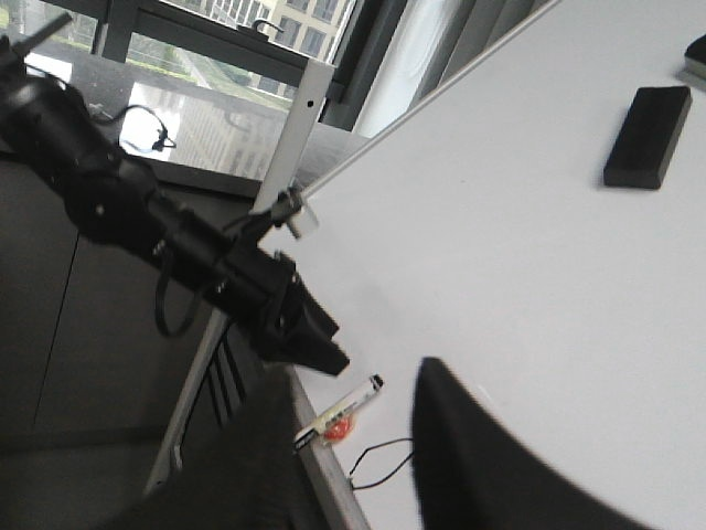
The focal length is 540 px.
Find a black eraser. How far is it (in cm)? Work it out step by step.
Position in the image: (648, 135)
Opposite edges: (628, 187), (666, 86)
Apparent size = √((666 − 628)² + (187 − 86)²) = 108 px
Physical size ≈ 11.2 cm
Distance = focal length × physical size / apparent size = 540 × 11.2 / 108 = 56.0 cm
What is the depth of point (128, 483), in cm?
135.9
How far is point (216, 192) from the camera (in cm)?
107.1
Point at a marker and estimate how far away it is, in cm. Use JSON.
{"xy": [343, 407], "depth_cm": 52.9}
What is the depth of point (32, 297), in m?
1.055
